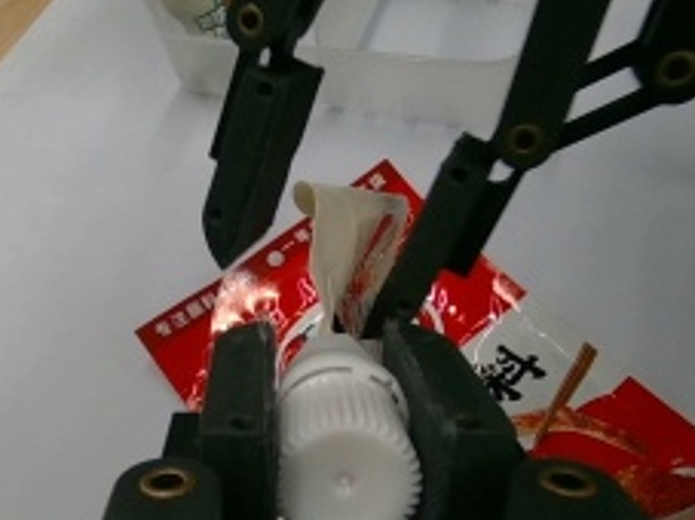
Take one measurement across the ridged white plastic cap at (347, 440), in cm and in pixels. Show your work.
Real size ≈ 1.5 cm
Endpoints: (283, 440), (405, 440)
Apparent size = 405 − 283 = 122 px
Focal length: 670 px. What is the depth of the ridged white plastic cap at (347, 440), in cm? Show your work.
Depth = focal length × real size ÷ apparent size = 670 × 1.5 ÷ 122 = 8.2 cm
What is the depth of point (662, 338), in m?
0.293
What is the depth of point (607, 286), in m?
0.312
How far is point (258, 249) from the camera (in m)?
0.338
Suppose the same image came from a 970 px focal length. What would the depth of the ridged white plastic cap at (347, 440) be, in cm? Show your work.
Depth = focal length × real size ÷ apparent size = 970 × 1.5 ÷ 122 = 11.9 cm
